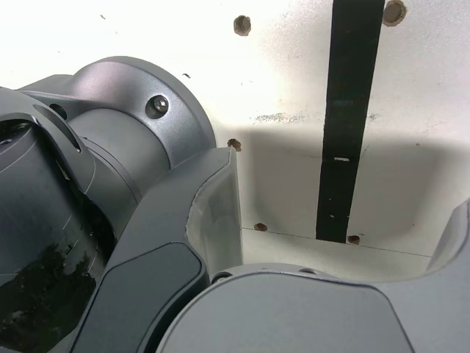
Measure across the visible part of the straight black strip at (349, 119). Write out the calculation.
Real size ≈ 2.0 cm
Opposite edges: (325, 116), (365, 122)
Apparent size = √((365 − 325)² + (122 − 116)²) = 40 px
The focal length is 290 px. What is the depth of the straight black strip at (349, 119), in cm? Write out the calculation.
Depth = focal length × real size ÷ apparent size = 290 × 2.0 ÷ 40 = 14.5 cm
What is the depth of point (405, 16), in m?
0.115
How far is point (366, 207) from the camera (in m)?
0.175
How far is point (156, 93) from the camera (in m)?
0.153
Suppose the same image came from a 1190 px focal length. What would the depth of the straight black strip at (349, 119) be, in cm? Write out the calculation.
Depth = focal length × real size ÷ apparent size = 1190 × 2.0 ÷ 40 = 59.5 cm
